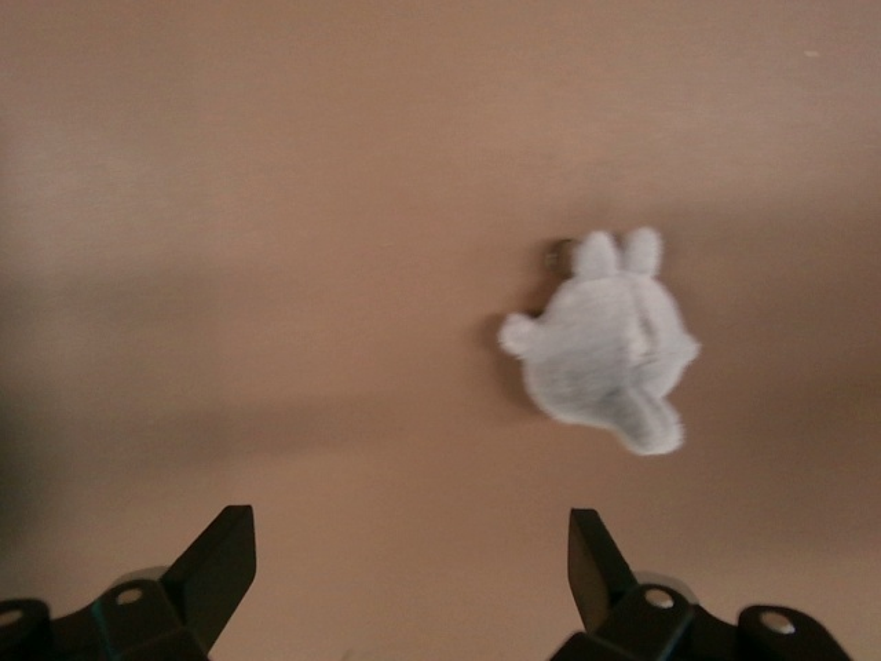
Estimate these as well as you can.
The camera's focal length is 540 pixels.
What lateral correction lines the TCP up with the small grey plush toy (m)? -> right by 0.098 meters
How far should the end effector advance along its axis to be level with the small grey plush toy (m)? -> approx. 0.124 meters
